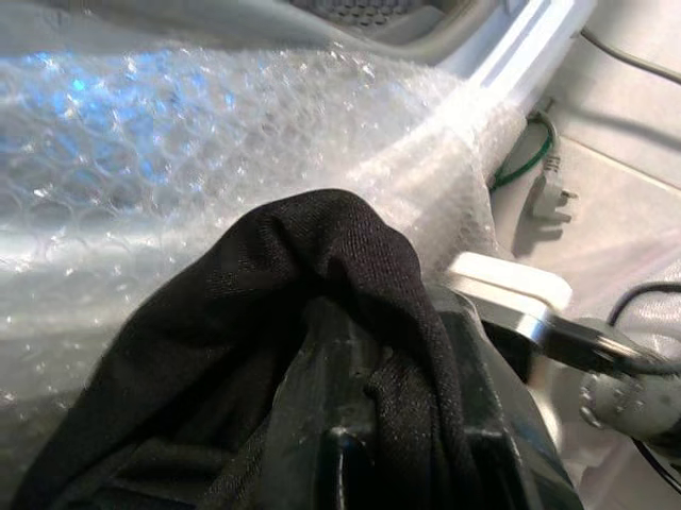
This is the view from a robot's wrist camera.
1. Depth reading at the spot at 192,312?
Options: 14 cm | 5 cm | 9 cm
9 cm
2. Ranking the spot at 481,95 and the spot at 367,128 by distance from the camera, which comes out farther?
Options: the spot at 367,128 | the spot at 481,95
the spot at 481,95
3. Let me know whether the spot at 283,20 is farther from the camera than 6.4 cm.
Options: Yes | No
Yes
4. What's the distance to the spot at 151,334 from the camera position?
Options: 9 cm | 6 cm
9 cm
